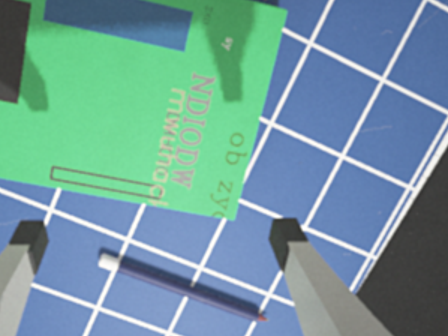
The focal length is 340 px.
**Question:** Tell which is farther away: the book @ (96, 77) or the pen @ (180, 288).
**Answer:** That would be the pen.

**Question:** closer one? point (298, 99) / point (174, 74)
**Answer:** Looks like point (174, 74).

**Question:** Find the depth of point (270, 50). (Unit: centimeters)
**Answer:** That's 19.4 cm.

